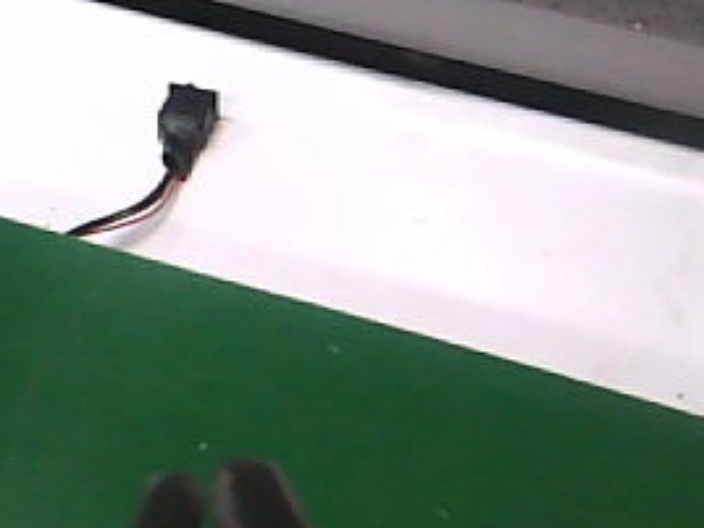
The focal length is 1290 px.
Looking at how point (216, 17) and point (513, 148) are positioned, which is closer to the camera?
point (513, 148)

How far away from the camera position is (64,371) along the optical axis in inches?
13.63

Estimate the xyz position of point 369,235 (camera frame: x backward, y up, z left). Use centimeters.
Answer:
(-47.6, 1.1, -0.6)

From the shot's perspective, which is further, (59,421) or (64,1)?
(64,1)

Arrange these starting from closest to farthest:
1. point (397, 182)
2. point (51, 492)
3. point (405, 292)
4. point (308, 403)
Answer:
point (51, 492), point (308, 403), point (405, 292), point (397, 182)

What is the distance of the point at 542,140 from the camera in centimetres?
51.4

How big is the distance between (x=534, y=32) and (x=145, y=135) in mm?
154

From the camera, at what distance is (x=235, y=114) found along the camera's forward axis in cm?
51.0

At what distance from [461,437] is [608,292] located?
0.14 metres

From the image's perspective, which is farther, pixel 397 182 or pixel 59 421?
pixel 397 182

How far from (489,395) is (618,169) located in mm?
182

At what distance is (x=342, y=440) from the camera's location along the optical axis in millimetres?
340

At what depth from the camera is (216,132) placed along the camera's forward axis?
50.3 centimetres

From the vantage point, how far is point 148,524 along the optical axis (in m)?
0.10

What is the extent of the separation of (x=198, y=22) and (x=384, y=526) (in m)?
0.29

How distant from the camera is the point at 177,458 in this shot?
1.092 feet

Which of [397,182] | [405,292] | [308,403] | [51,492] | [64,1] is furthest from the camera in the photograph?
[64,1]

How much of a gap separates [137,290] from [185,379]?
3.3 cm

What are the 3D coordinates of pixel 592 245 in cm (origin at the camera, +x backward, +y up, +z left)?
(-48.1, 0.7, -8.6)

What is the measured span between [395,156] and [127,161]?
0.10m

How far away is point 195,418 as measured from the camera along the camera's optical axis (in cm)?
34.1

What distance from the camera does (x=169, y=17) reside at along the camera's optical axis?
0.55 meters

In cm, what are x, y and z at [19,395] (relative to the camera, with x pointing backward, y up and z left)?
(-34.0, -3.5, 8.9)
